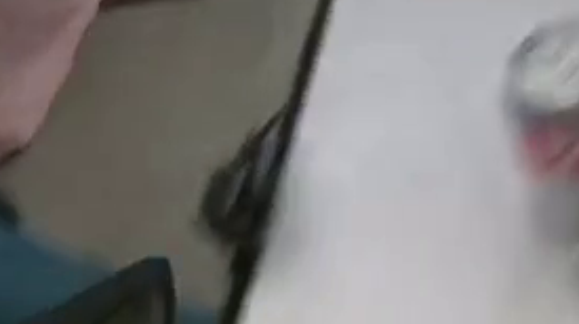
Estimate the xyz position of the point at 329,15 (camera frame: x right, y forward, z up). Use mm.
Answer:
(37, 602, 129)

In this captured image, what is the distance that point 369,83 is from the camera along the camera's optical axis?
535 millimetres

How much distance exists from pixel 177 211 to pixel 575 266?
137.8 centimetres

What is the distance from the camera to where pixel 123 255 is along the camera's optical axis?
168.0cm

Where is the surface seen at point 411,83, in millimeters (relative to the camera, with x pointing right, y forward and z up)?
(94, 515, 60)

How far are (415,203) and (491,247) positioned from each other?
0.063 m

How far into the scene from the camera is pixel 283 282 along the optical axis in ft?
1.512

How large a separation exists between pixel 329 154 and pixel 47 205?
5.157ft

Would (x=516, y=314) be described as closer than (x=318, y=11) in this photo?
Yes

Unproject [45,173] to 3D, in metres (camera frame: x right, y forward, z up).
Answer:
(-0.693, 2.012, -0.034)

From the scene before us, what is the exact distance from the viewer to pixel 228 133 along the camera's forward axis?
1766 mm

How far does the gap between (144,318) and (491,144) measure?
397mm

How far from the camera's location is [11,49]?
2.150 metres

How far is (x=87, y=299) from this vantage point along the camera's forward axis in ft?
0.279

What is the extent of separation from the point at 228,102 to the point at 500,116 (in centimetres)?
141.2

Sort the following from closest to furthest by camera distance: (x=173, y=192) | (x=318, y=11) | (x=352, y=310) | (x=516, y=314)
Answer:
(x=516, y=314), (x=352, y=310), (x=318, y=11), (x=173, y=192)

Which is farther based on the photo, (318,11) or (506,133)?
(318,11)

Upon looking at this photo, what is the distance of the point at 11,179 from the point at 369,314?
1853 mm

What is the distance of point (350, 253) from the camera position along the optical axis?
1.482 feet

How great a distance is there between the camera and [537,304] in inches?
14.85

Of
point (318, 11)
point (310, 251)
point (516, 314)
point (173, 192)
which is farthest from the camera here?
point (173, 192)

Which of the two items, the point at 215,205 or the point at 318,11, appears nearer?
the point at 215,205

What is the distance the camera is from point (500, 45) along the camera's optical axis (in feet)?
1.641
